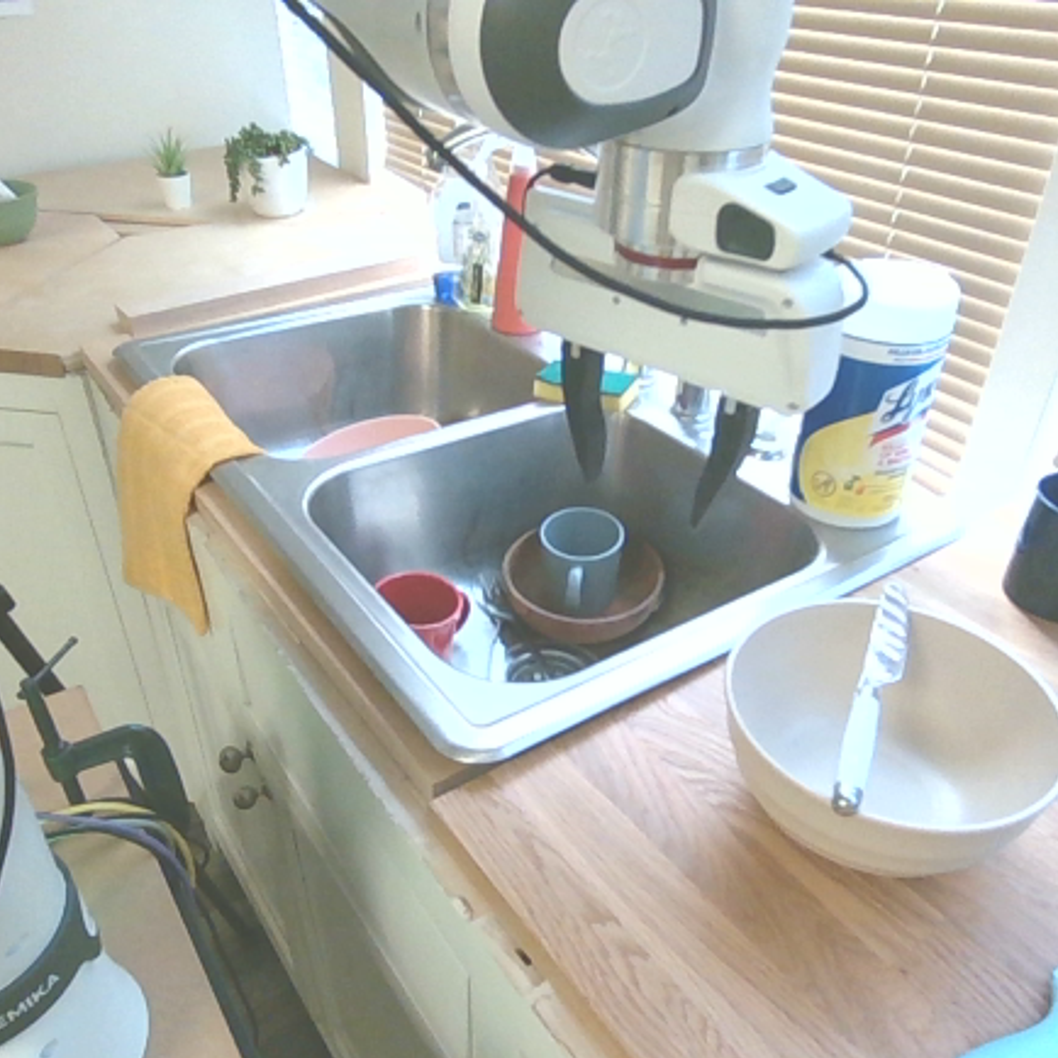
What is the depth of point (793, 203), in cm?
45.3
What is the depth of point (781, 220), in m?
0.445
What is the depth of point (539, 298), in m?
0.577
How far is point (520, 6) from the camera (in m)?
0.368
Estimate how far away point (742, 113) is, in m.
0.446
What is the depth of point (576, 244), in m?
0.541
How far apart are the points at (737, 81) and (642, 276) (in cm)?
11.1
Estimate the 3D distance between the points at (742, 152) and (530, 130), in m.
0.116
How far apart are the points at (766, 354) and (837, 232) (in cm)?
6.6
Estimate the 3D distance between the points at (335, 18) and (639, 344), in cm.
22.5
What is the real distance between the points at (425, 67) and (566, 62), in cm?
8.2
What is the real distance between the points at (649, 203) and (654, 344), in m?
0.086
